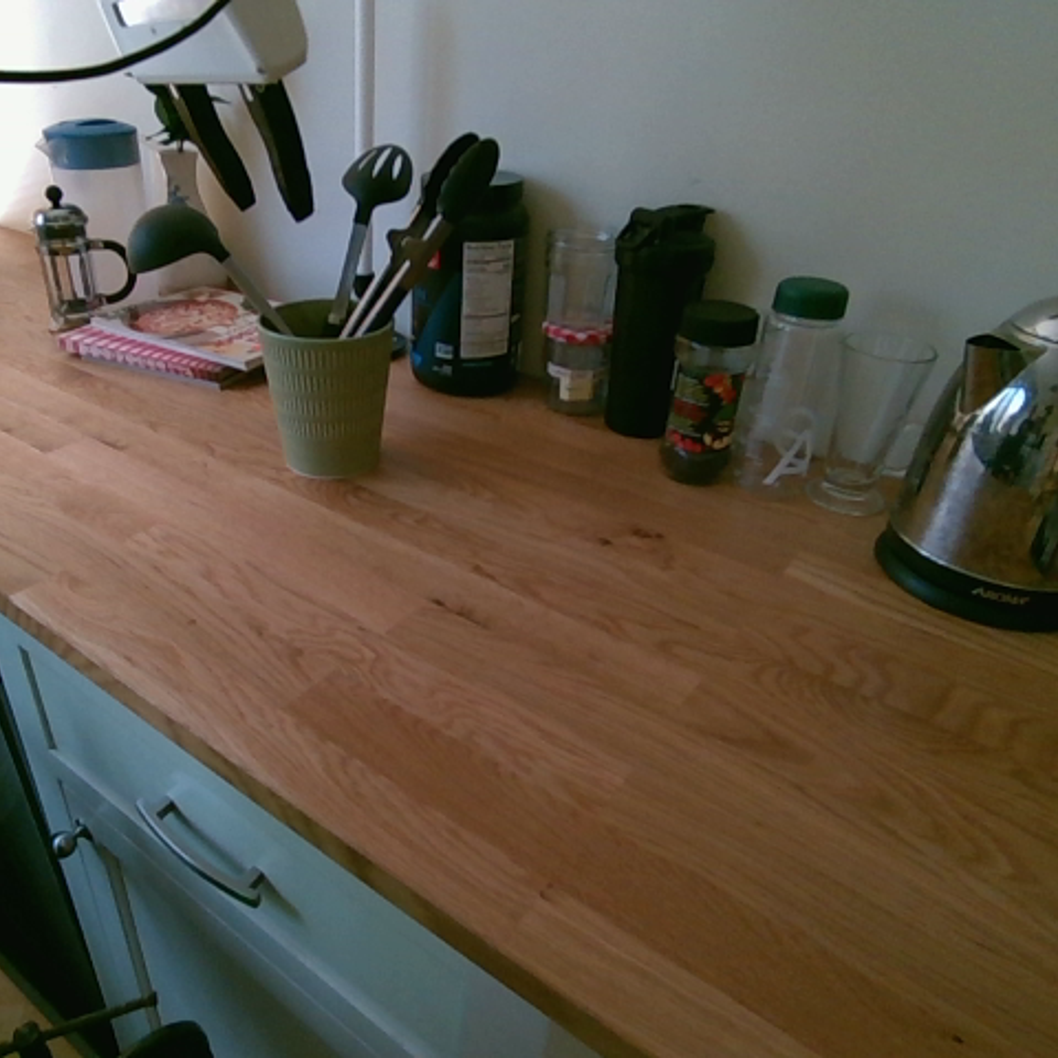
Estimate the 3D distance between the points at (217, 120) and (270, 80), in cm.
13.6
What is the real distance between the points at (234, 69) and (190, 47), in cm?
4.8
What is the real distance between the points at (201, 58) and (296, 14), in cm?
8.1
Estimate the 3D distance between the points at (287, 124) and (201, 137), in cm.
10.1
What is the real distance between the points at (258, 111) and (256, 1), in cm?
7.3
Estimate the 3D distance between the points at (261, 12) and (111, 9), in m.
0.177
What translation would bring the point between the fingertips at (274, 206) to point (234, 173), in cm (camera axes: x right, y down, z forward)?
-3.2, -2.9, 0.9
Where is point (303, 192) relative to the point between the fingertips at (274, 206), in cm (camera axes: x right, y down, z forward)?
2.6, 0.6, -4.0
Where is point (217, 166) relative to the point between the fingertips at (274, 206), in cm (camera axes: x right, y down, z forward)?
-4.4, -3.1, 0.4
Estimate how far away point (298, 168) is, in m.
0.595
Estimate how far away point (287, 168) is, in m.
0.589
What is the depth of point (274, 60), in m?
0.506
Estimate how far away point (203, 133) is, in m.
0.632
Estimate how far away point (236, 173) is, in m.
0.657
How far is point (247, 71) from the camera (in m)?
0.520
